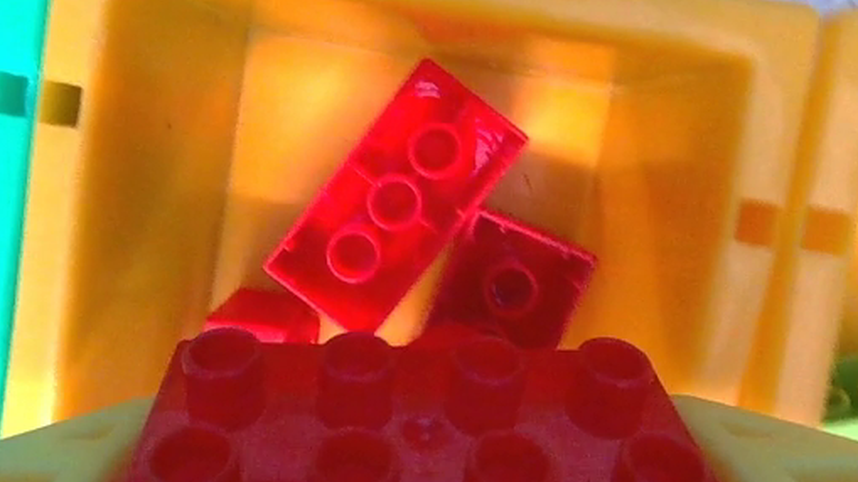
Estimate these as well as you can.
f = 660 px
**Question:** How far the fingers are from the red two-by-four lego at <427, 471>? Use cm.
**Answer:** 3

